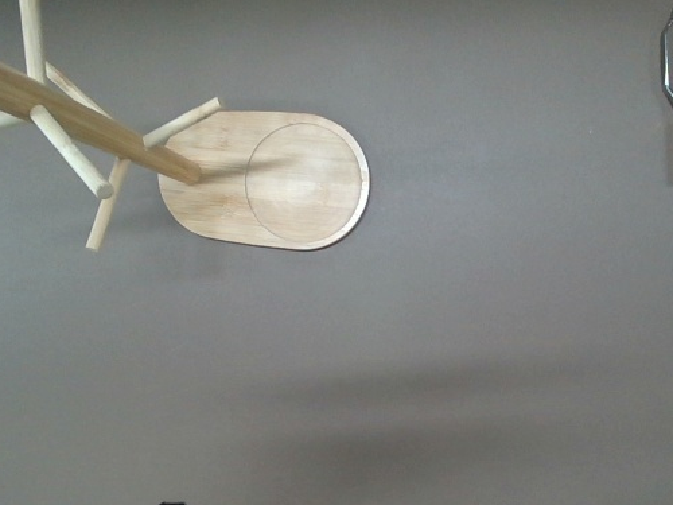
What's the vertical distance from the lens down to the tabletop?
543 millimetres
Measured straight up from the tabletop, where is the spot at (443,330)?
0 millimetres
